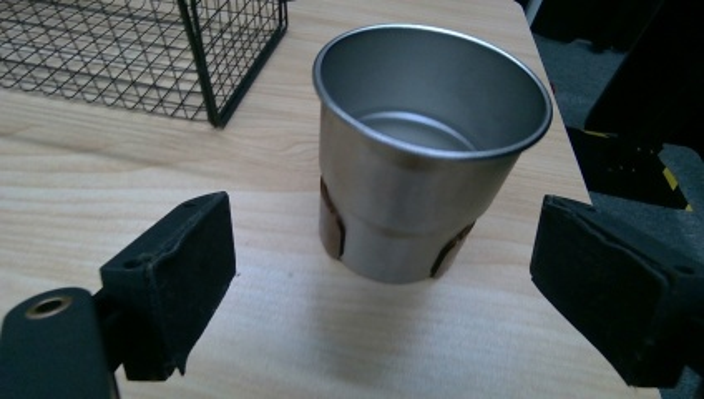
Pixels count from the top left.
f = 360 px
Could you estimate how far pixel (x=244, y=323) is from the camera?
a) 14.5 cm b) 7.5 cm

a

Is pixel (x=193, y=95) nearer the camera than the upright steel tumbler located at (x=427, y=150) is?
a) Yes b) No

b

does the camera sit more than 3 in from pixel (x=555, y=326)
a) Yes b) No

a

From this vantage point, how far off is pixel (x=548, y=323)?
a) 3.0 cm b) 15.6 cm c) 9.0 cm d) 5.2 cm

b

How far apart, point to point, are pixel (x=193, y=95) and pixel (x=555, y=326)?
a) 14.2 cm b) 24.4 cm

b

